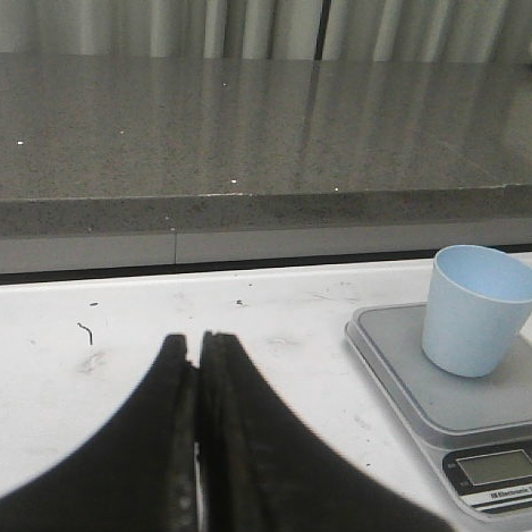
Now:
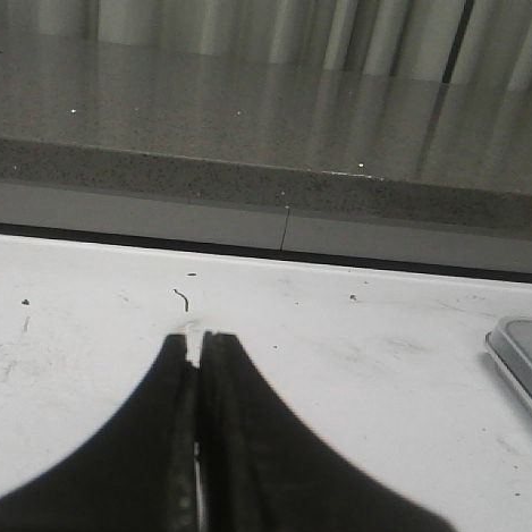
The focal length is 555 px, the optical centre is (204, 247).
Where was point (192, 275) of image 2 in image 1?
[94, 304]
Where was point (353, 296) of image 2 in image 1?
[239, 301]
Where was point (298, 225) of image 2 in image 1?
[186, 241]
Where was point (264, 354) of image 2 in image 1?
hidden
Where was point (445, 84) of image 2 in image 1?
[317, 62]
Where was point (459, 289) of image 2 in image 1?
[329, 278]
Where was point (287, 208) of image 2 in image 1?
[172, 229]
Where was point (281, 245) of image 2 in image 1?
[174, 260]
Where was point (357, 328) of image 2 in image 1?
[243, 333]
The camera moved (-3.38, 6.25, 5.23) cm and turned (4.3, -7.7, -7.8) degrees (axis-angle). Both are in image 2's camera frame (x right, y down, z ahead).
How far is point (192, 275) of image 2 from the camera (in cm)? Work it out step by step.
Same point in image 1: (94, 304)
Lens distortion: small
Corrected for the turn = (94, 304) rotated by (-4.3, 7.7, 7.8) degrees = (160, 335)
Disparity in y = 335 - 275 = 60 px
Pixels from centre = 335 - 247 = 88 px
Depth = (focal length × move down - pixels from centre × move ahead) / disparity = (555 × 6.25 - 88 × 5.23) / 60 = (3468.75 - 460.24) / 60 = 3008.51 / 60 = 50.1 cm
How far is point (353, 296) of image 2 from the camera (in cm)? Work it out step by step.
Same point in image 1: (239, 301)
Lens distortion: small
Corrected for the turn = (239, 301) rotated by (-4.3, 7.7, 7.8) degrees = (305, 354)
Disparity in y = 354 - 296 = 58 px
Pixels from centre = 354 - 247 = 107 px
Depth = (focal length × move down - pixels from centre × move ahead) / disparity = (555 × 6.25 - 107 × 5.23) / 58 = (3468.75 - 559.61) / 58 = 2909.14 / 58 = 50.2 cm
